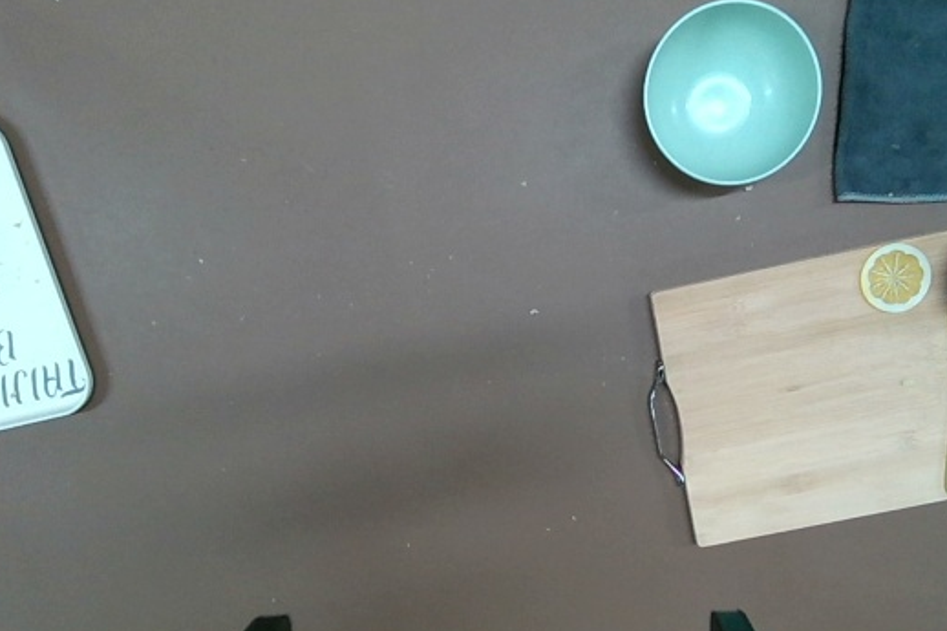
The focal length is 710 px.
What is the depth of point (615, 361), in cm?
61.9
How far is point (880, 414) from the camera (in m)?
0.615
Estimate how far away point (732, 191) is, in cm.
59.0
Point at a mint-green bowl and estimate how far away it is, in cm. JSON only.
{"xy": [735, 79], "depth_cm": 56.4}
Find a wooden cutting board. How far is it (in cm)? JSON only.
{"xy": [812, 399], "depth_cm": 61.4}
